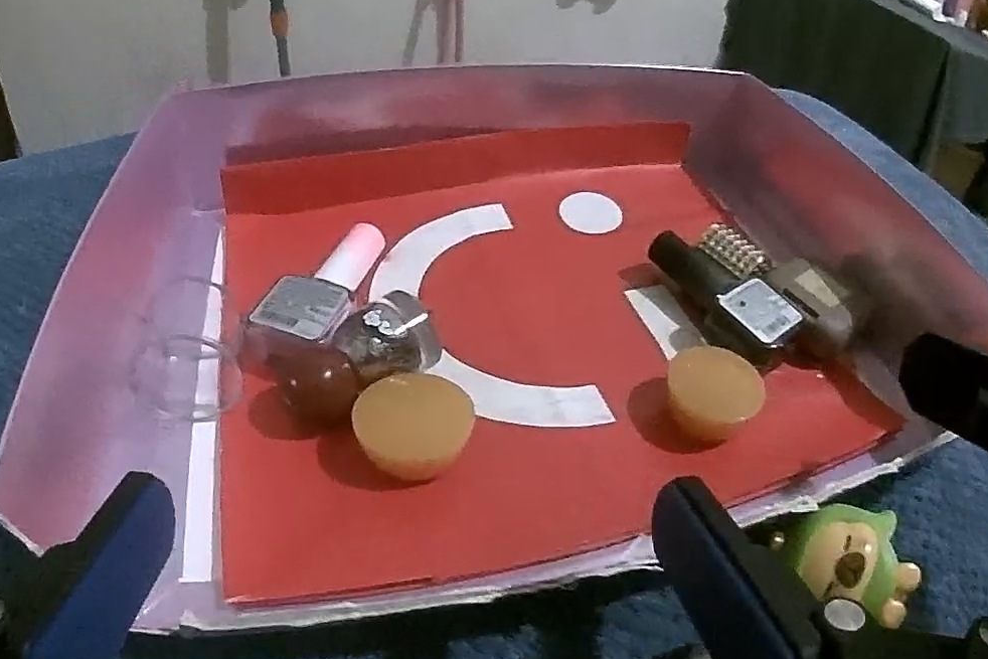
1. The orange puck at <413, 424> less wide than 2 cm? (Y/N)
N
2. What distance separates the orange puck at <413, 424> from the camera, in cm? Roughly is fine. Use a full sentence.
The depth of the orange puck at <413, 424> is 19 cm.
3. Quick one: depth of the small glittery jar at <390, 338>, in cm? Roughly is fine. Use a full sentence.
The camera is separated from the small glittery jar at <390, 338> by 21 cm.
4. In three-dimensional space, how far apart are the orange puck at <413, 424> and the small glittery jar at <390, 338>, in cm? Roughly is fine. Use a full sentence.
The distance from the orange puck at <413, 424> to the small glittery jar at <390, 338> is 3 cm.
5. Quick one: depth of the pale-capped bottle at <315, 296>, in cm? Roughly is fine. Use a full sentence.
The pale-capped bottle at <315, 296> appears at a camera distance of 23 cm.
